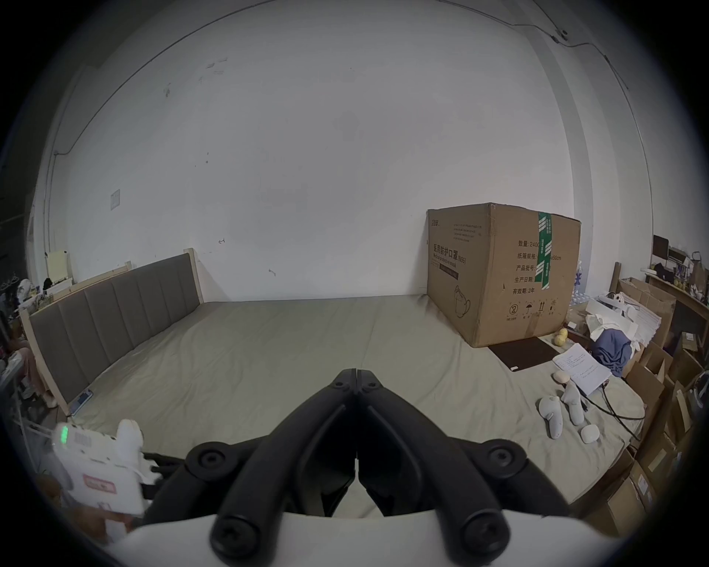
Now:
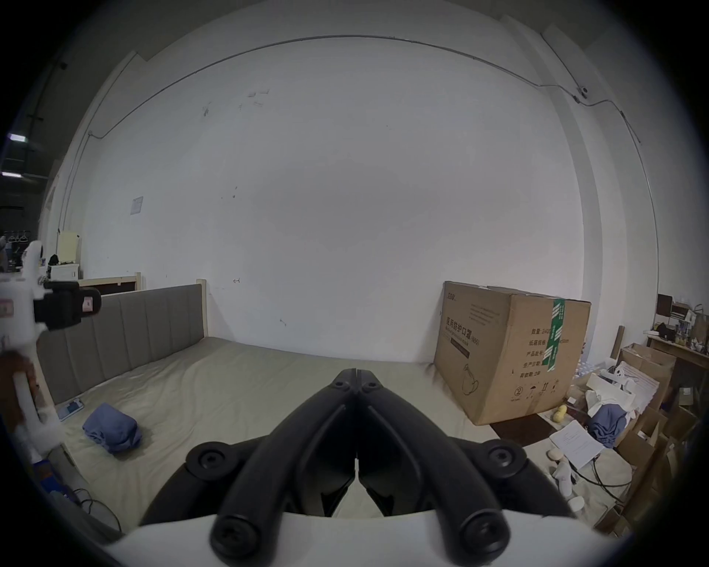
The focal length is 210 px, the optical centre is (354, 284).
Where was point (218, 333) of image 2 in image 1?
[212, 297]
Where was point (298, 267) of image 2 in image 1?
[279, 215]
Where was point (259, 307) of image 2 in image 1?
[246, 262]
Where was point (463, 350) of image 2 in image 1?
[452, 272]
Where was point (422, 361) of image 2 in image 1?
[415, 293]
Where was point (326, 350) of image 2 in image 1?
[317, 292]
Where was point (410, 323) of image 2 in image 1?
[397, 255]
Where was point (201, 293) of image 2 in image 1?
[190, 262]
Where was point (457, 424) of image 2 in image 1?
[452, 349]
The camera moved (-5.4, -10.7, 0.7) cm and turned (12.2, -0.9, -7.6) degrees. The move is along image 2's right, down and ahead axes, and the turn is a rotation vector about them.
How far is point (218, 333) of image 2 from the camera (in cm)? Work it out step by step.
Match in image 1: (212, 297)
Lens distortion: too large to triangulate
Estimated depth ≈ 123.1 cm
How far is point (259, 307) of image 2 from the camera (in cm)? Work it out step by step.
Match in image 1: (246, 262)
Lens distortion: too large to triangulate
Estimated depth ≈ 120.7 cm
